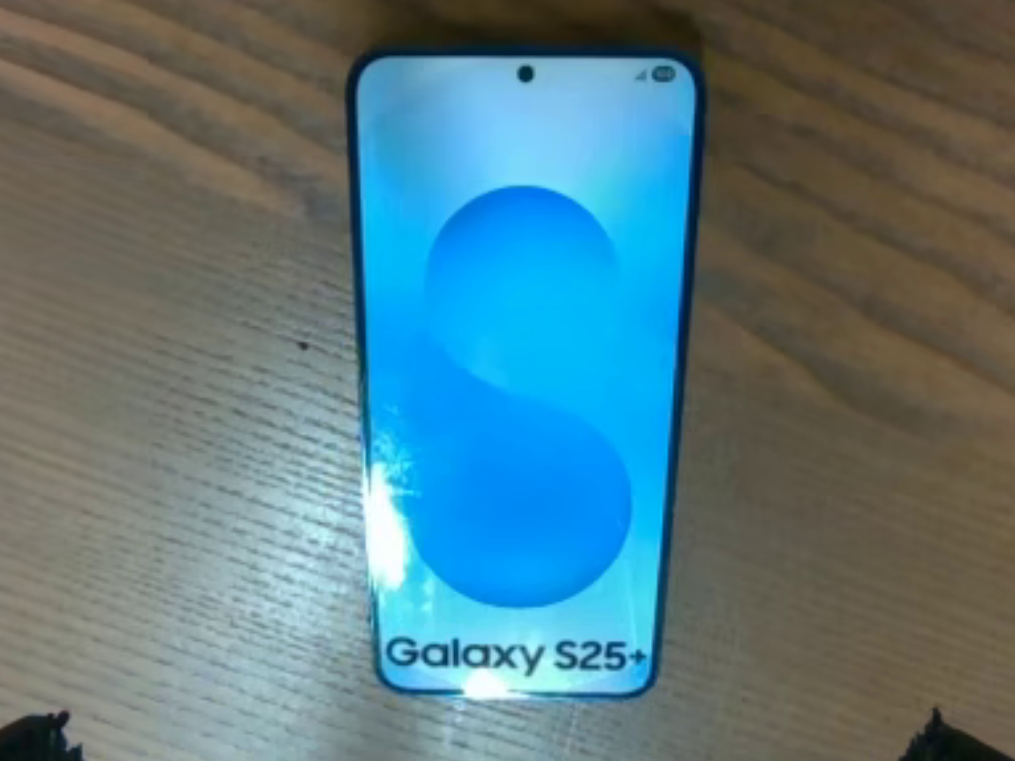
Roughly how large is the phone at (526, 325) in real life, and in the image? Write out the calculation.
Physical span ≈ 15.6 cm
Opposite edges: (526, 51), (526, 696)
Apparent span = 696 - 51 = 645 px
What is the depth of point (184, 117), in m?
0.192
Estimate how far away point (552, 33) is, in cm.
18.5
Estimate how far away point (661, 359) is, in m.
0.199
